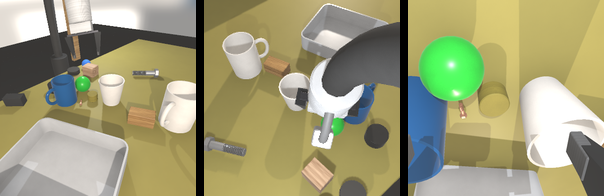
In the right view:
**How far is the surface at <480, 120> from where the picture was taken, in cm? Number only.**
25.7

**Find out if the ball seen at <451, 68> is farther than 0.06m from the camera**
yes

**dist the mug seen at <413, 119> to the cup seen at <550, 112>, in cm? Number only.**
11.9

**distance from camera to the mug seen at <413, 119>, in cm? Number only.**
15.3

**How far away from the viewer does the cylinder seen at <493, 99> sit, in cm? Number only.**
20.4

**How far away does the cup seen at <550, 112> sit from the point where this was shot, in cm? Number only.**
17.5

